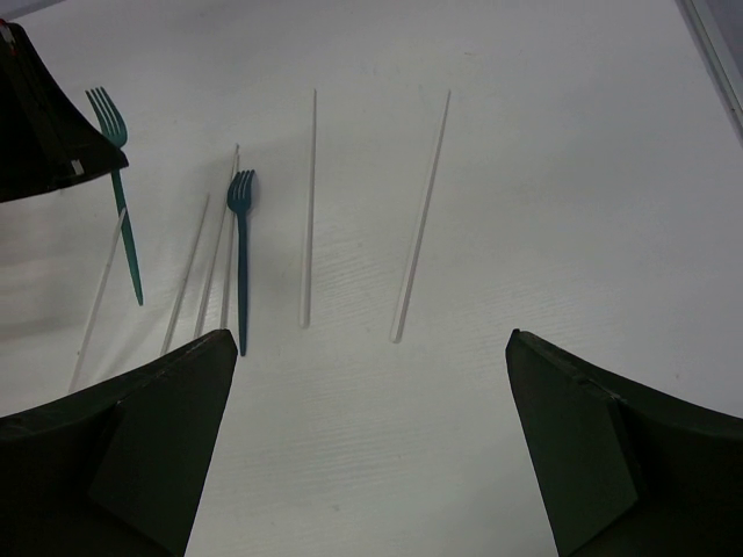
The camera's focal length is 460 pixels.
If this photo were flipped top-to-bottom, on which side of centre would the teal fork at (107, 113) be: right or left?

left

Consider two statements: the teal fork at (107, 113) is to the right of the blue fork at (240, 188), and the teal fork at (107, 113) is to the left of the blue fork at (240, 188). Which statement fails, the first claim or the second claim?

the first claim

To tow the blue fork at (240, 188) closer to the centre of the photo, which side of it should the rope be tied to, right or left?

right

